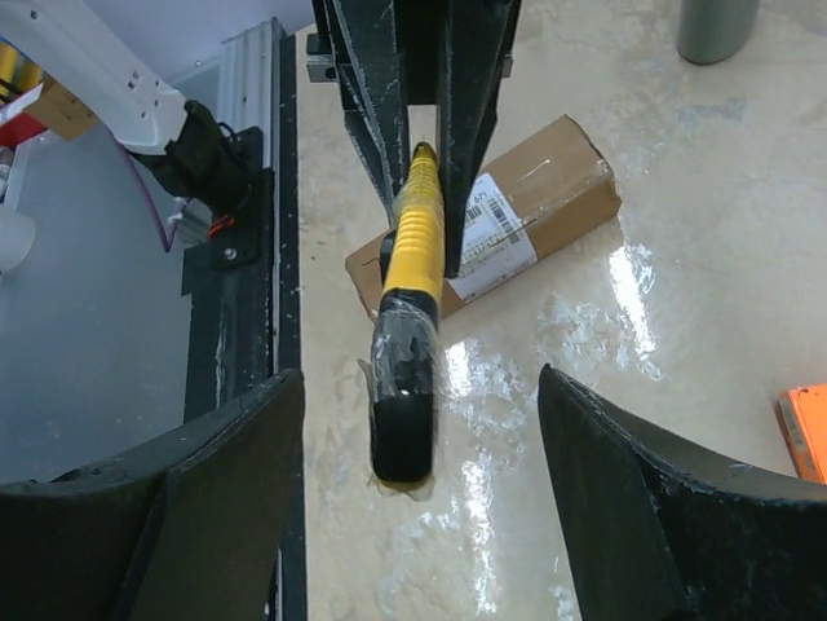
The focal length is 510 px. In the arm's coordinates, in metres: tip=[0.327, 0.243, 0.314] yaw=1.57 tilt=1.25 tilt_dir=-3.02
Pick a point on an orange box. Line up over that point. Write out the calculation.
Orange box: at (803, 406)
Where the gripper would land: (553, 460)
Offset right in the picture: about 0.168 m
Offset up in the picture: about 0.025 m
Picture right, in the arm's axes = (cos(yaw), sin(yaw)) = (cos(1.57), sin(1.57)) = (0.001, 1.000)
Picture up, in the arm's axes = (-sin(yaw), cos(yaw)) = (-1.000, 0.001)
Move = offset right * picture right + offset up * picture up = 0.168 * (0.001, 1.000) + 0.025 * (-1.000, 0.001) = (-0.025, 0.168) m
New position = tip + move = (0.327, 0.243) + (-0.025, 0.168) = (0.302, 0.411) m
Length of the move = sqrt((-0.025)^2 + 0.168^2) = 0.170 m
Lined up before the move (within 0.02 m)? 0.170 >= 0.02, so no
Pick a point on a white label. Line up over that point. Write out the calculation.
White label: at (498, 251)
Where the gripper would land: (553, 460)
Offset right in the picture: about -0.022 m
Offset up in the picture: about 0.163 m
Picture right, in the arm's axes = (cos(yaw), sin(yaw)) = (cos(1.57), sin(1.57)) = (0.001, 1.000)
Picture up, in the arm's axes = (-sin(yaw), cos(yaw)) = (-1.000, 0.001)
Move = offset right * picture right + offset up * picture up = -0.022 * (0.001, 1.000) + 0.163 * (-1.000, 0.001) = (-0.163, -0.022) m
New position = tip + move = (0.327, 0.243) + (-0.163, -0.022) = (0.164, 0.221) m
Length of the move = sqrt((-0.163)^2 + (-0.022)^2) = 0.164 m
Lined up before the move (within 0.02 m)? 0.164 >= 0.02, so no
